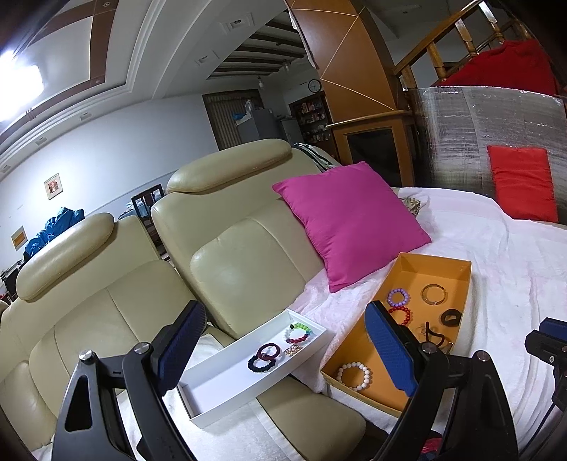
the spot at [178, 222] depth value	61 cm
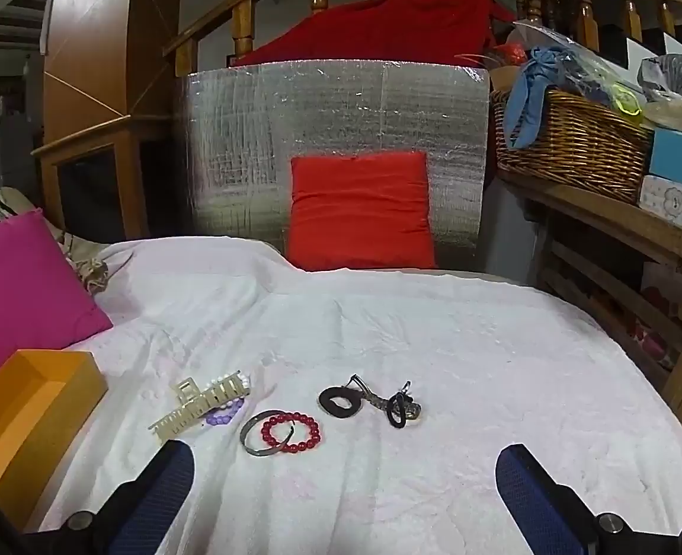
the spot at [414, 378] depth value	45 cm
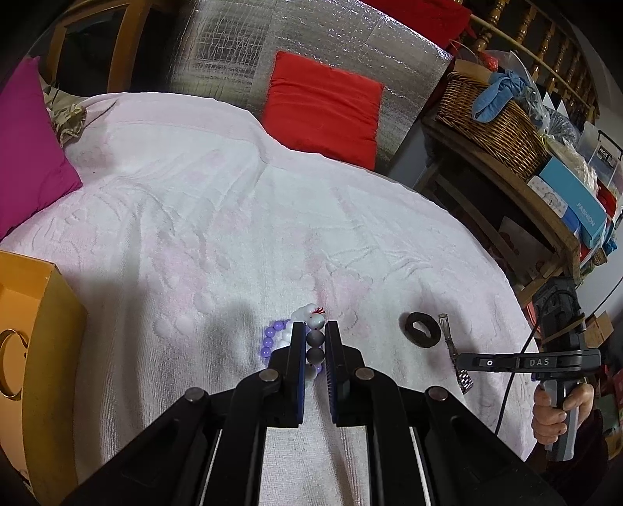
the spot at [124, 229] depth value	19 cm
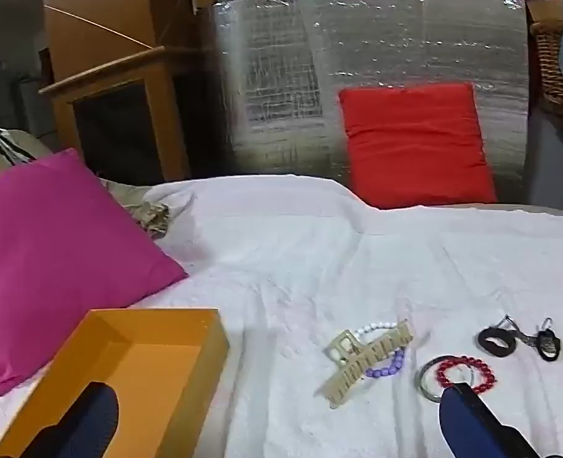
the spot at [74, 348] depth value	41 cm
